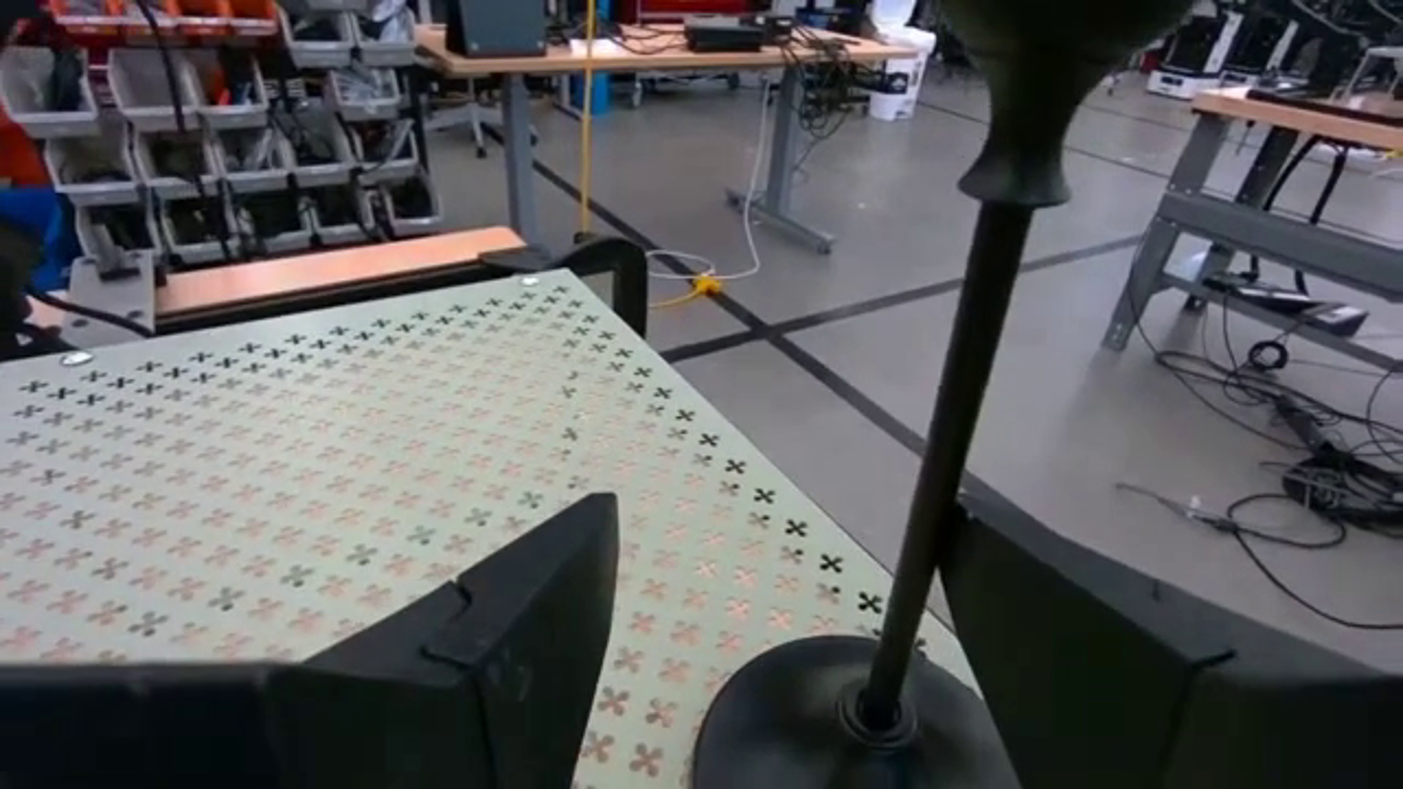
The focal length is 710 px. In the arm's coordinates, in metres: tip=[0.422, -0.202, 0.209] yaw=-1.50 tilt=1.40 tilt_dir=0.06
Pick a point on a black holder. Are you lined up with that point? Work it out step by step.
Black holder: pixel (932, 474)
Where the gripper would land if lowered straight down: (742, 745)
Offset right in the image ≈ 0.021 m
Offset up in the image ≈ -0.004 m
Image right, in the arm's axes = (cos(yaw), sin(yaw)) = (cos(-1.50), sin(-1.50)) = (0.071, -0.997)
Image up, in the arm's axes = (-sin(yaw), cos(yaw)) = (0.997, 0.071)
Move = offset right · image right + offset up · image up = 0.021 · (0.071, -0.997) + (-0.004) · (0.997, 0.071) = (-0.002, -0.021) m
New position = tip + move = (0.422, -0.202) + (-0.002, -0.021) = (0.420, -0.223) m
Distance to move = √((-0.002)² + (-0.021)²) = 0.021 m
Lined up (within 0.02 m)? 0.021 ≥ 0.02, so no
